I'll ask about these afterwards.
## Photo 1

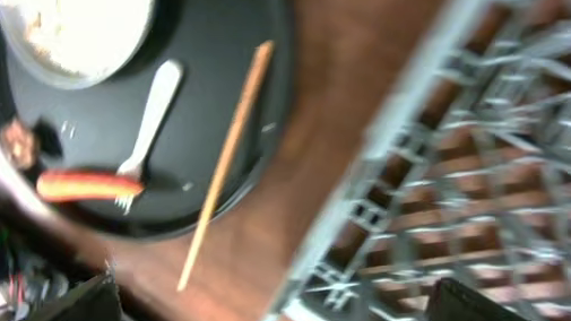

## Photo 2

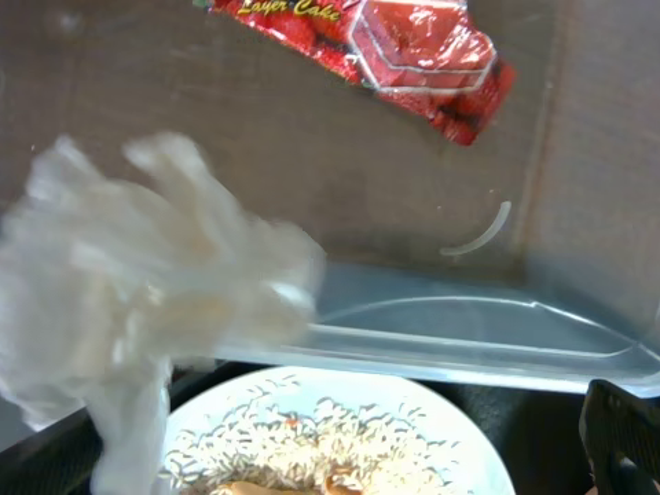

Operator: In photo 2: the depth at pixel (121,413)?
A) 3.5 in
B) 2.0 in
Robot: A
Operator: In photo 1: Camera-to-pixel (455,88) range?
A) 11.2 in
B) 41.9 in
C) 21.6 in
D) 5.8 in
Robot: A
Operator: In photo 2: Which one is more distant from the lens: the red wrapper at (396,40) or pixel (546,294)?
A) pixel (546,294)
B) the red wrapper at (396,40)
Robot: A
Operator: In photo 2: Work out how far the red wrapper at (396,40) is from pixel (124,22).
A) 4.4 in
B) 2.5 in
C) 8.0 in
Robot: A
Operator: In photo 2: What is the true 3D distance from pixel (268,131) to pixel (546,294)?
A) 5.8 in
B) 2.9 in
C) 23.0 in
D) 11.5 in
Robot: A
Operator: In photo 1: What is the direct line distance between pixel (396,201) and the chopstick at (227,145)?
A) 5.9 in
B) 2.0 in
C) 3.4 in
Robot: A
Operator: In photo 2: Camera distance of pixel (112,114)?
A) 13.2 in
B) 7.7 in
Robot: B
